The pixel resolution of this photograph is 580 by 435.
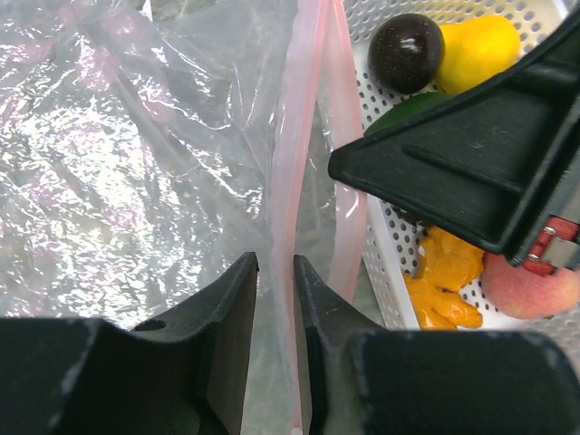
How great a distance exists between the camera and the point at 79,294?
0.26 meters

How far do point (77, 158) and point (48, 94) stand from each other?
0.05 m

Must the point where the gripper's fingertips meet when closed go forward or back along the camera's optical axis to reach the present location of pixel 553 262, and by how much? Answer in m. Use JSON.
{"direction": "back", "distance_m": 0.037}

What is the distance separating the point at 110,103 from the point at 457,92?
306mm

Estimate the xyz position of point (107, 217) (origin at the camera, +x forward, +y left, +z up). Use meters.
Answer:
(0.274, 0.141, 0.002)

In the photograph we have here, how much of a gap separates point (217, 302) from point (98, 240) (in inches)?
8.65

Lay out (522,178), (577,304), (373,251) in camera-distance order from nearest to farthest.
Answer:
1. (522,178)
2. (373,251)
3. (577,304)

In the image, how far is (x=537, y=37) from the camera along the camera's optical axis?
1.057ft

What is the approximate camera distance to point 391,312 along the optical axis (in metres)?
0.28

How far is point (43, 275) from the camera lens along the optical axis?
0.26 meters

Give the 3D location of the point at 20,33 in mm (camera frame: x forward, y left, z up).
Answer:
(272, 208, 144)

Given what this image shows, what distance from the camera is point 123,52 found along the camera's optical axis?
29.0cm

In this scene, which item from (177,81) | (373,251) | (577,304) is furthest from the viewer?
(577,304)

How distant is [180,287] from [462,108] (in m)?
0.23

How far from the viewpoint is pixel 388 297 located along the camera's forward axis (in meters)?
0.27

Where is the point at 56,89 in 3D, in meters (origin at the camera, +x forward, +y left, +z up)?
(0.274, 0.182, 0.102)

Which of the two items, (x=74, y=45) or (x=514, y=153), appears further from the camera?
(x=74, y=45)

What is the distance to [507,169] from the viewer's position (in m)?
0.13

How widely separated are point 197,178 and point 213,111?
6.0cm

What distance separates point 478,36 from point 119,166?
12.73 inches

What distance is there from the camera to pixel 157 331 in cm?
7.0

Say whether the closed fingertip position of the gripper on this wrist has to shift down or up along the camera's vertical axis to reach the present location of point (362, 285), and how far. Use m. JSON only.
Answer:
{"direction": "down", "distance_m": 0.041}

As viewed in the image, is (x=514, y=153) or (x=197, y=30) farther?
(x=197, y=30)

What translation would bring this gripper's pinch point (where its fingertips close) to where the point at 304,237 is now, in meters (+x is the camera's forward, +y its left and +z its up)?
(0.164, -0.019, 0.002)

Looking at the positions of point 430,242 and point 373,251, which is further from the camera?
point 430,242

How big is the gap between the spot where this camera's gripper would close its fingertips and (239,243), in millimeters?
154

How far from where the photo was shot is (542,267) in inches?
4.61
